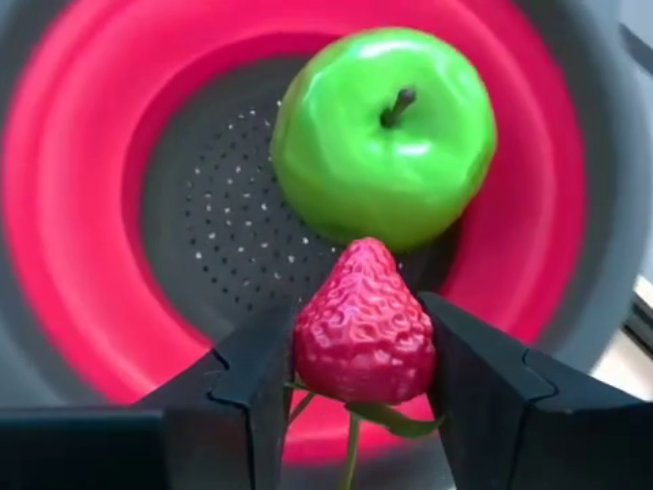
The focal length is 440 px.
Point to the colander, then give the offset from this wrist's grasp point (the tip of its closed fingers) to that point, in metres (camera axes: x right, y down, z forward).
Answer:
(67, 218), offset (-0.096, -0.027, 0.037)

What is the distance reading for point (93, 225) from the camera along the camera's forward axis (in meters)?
0.155

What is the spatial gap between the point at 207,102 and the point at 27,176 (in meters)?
0.081

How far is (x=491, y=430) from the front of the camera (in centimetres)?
6.9

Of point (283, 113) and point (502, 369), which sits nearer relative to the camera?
point (502, 369)

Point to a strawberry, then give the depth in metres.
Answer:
(363, 340), 0.085 metres

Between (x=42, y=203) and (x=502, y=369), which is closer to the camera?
(x=502, y=369)

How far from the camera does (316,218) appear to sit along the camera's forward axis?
14.5cm

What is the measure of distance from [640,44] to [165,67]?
167.5 centimetres

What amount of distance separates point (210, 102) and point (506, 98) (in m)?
0.121

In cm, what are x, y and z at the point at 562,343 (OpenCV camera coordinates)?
(6.2, 2.6, 11.7)

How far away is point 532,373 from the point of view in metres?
0.067

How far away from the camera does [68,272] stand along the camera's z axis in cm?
13.8

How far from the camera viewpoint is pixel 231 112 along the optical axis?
19.6cm

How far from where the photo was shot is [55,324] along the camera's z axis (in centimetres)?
12.3

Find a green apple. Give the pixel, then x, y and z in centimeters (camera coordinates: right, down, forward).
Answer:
(384, 136), at (1.7, -3.2, 13.1)

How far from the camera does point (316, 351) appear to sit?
0.283ft

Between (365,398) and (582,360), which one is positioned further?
(582,360)

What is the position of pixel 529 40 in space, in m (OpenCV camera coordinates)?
(0.069, -0.069, 0.148)

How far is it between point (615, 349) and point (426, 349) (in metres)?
0.302
